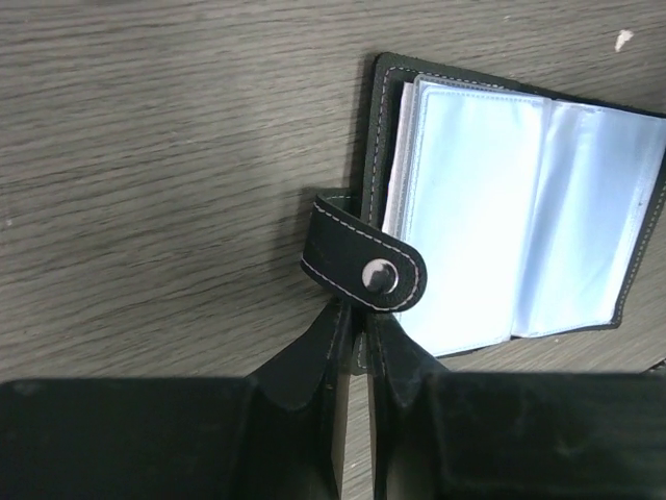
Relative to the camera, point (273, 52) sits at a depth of 12.4 centimetres.
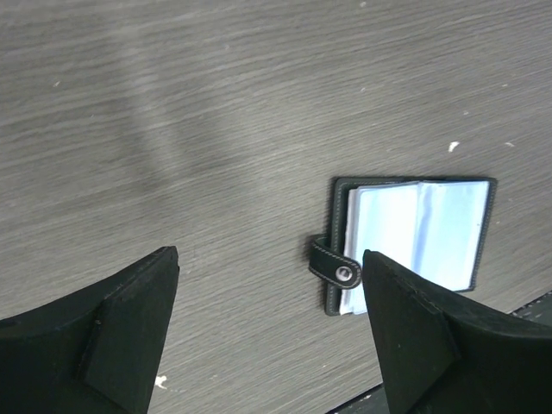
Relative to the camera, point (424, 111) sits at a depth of 27.9 centimetres.
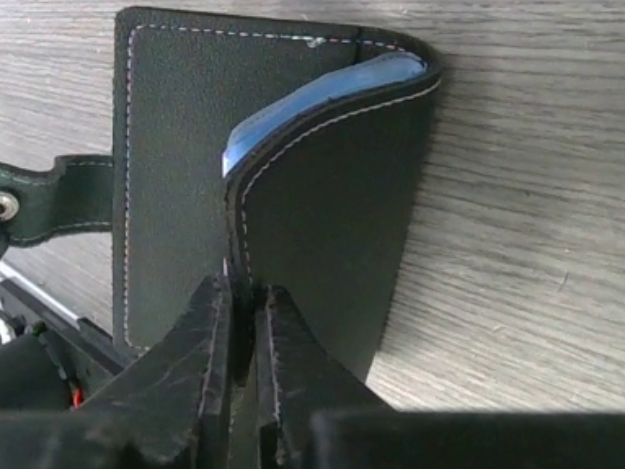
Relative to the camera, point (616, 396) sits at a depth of 16.7 centimetres.
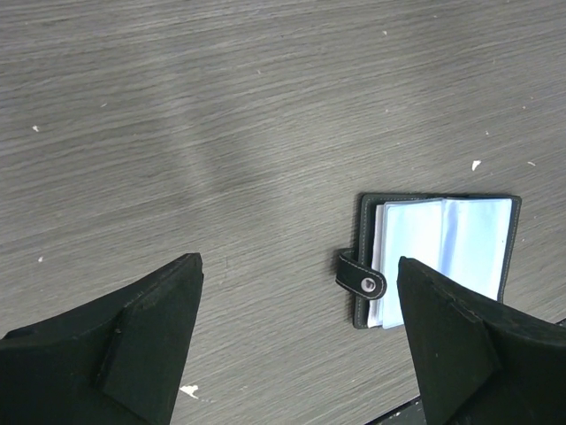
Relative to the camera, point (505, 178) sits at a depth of 32.1 centimetres.
